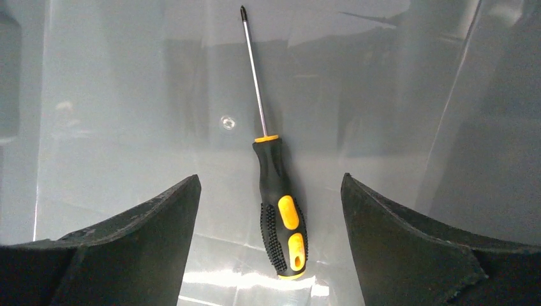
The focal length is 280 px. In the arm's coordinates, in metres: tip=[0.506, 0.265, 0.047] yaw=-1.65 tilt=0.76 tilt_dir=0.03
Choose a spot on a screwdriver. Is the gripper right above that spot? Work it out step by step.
Screwdriver: at (281, 217)
Spot straight below the gripper: (271, 180)
Offset right in the picture ≈ 0.007 m
Offset up in the picture ≈ -0.020 m
Picture right, in the arm's axes = (cos(yaw), sin(yaw)) = (cos(-1.65), sin(-1.65)) = (-0.079, -0.997)
Picture up, in the arm's axes = (-sin(yaw), cos(yaw)) = (0.997, -0.079)
Move = offset right × picture right + offset up × picture up = 0.007 × (-0.079, -0.997) + (-0.020) × (0.997, -0.079) = (-0.020, -0.005) m
New position = tip + move = (0.506, 0.265) + (-0.020, -0.005) = (0.486, 0.260) m
Length of the move = √((-0.020)² + (-0.005)²) = 0.021 m
Lined up (within 0.02 m)? 0.021 ≥ 0.02, so no
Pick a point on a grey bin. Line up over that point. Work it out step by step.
Grey bin: at (96, 127)
Spot straight below the gripper: (271, 180)
Offset right in the picture ≈ -0.114 m
Offset up in the picture ≈ 0.029 m
Picture right, in the arm's axes = (cos(yaw), sin(yaw)) = (cos(-1.65), sin(-1.65)) = (-0.079, -0.997)
Picture up, in the arm's axes = (-sin(yaw), cos(yaw)) = (0.997, -0.079)
Move = offset right × picture right + offset up × picture up = -0.114 × (-0.079, -0.997) + 0.029 × (0.997, -0.079) = (0.038, 0.111) m
New position = tip + move = (0.506, 0.265) + (0.038, 0.111) = (0.544, 0.376) m
Length of the move = √(0.038² + 0.111²) = 0.117 m
Already lined up (within 0.02 m)? 0.117 ≥ 0.02, so no
